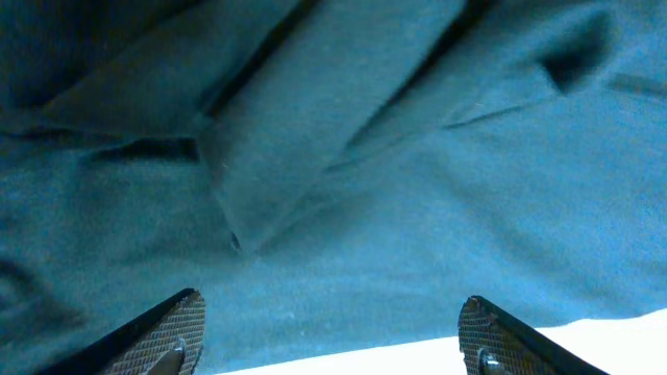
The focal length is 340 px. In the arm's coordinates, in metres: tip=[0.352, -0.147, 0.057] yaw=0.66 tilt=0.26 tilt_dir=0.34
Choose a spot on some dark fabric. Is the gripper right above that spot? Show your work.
Dark fabric: pixel (344, 161)
Spot straight below the gripper: (300, 200)
Offset right in the image ≈ 0.018 m
Offset up in the image ≈ 0.017 m
Image right, in the arm's axes = (cos(yaw), sin(yaw)) = (cos(0.66), sin(0.66)) = (0.790, 0.613)
Image up, in the arm's axes = (-sin(yaw), cos(yaw)) = (-0.613, 0.790)
Move = offset right * image right + offset up * image up = 0.018 * (0.790, 0.613) + 0.017 * (-0.613, 0.790) = (0.004, 0.024) m
New position = tip + move = (0.352, -0.147) + (0.004, 0.024) = (0.356, -0.123) m
Length of the move = sqrt(0.004^2 + 0.024^2) = 0.024 m
Lined up (within 0.02 m)? 0.024 >= 0.02, so no
